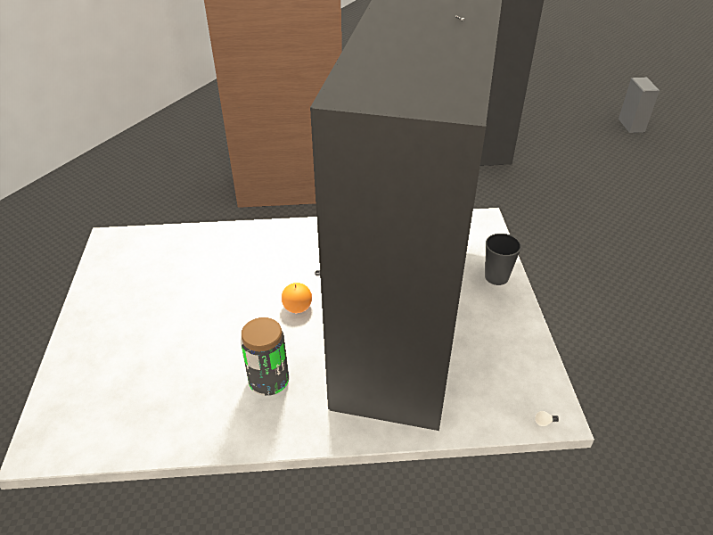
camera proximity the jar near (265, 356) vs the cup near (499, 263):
The jar
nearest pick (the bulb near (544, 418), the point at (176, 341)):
The bulb near (544, 418)
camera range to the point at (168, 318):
1.325 metres
